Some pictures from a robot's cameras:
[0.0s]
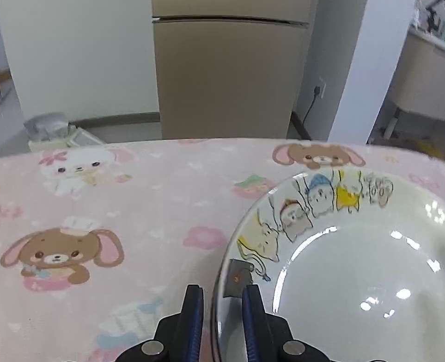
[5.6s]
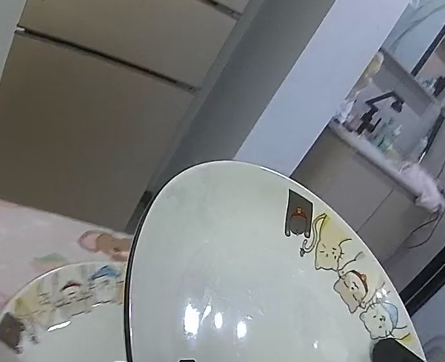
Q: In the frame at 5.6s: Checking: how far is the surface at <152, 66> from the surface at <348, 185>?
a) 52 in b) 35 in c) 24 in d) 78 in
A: b
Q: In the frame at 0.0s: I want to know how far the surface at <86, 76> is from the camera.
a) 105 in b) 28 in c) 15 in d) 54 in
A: d
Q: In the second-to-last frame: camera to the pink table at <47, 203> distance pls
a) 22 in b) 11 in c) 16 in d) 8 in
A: d
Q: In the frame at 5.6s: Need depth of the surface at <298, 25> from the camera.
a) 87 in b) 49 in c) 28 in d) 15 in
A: b
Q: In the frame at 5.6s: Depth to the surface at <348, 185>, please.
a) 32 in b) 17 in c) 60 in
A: c
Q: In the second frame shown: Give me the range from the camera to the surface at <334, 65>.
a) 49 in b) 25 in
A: a
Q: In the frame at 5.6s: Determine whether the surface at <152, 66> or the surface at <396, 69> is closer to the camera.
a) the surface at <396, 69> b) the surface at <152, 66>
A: b
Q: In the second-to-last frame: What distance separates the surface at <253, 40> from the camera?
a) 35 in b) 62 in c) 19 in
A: a
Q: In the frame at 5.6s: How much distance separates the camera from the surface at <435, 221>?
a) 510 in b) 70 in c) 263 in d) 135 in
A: b
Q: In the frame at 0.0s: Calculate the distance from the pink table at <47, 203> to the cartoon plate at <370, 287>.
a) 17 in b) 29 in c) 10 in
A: c
